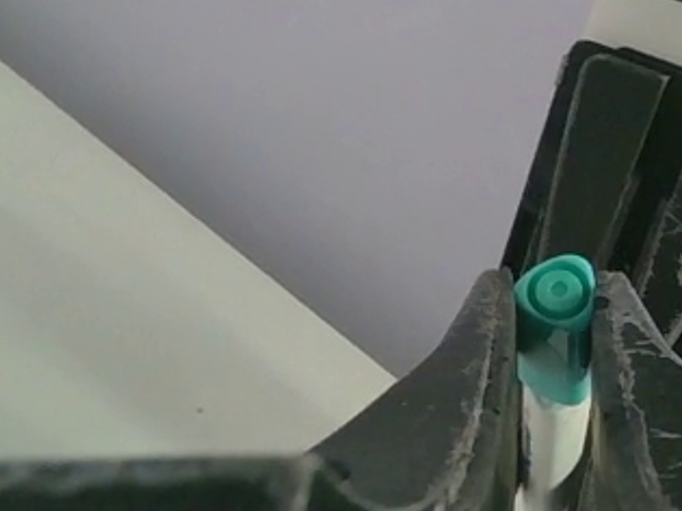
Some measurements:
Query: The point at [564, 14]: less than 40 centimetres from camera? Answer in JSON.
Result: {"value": false}
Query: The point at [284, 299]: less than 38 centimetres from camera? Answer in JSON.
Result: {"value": false}
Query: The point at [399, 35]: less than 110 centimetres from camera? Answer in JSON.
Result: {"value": true}
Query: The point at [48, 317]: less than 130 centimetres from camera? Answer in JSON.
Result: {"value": true}
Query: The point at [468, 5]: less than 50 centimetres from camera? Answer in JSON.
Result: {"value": false}
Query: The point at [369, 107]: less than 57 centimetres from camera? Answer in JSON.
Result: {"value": false}
